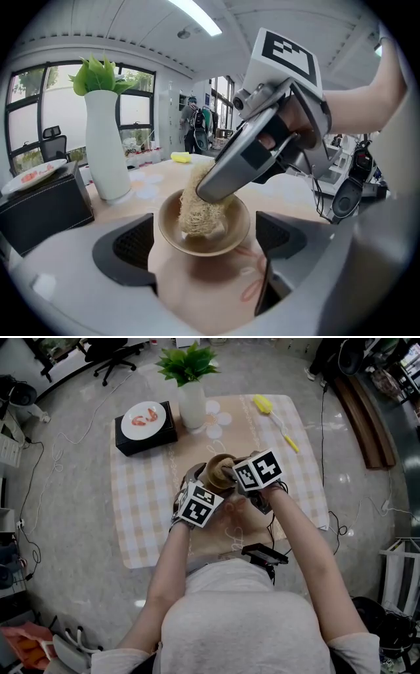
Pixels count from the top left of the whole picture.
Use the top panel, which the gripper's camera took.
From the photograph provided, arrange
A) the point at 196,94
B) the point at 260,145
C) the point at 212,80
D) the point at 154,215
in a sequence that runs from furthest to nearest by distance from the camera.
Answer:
1. the point at 212,80
2. the point at 196,94
3. the point at 154,215
4. the point at 260,145

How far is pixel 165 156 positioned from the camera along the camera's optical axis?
2.386 meters

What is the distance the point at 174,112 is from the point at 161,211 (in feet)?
8.187

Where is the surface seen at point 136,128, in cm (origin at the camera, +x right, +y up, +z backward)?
(-174.7, 93.8, -207.1)

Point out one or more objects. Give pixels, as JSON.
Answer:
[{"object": "bowl", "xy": [175, 231]}]

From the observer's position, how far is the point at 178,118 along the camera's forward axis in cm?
223.6

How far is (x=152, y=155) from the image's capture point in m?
2.149

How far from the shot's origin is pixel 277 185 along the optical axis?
275 mm

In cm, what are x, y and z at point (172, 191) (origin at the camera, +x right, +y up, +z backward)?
(-8.7, -6.4, -23.6)

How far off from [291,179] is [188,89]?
3.028 m

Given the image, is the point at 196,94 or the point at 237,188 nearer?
the point at 237,188

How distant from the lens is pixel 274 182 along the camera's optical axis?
29.6 centimetres

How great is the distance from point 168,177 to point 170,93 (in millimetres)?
2397

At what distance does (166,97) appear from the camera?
191.2 cm

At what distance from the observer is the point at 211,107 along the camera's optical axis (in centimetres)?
407.8

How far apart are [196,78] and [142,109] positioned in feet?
6.782

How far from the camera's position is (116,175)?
0.579 ft
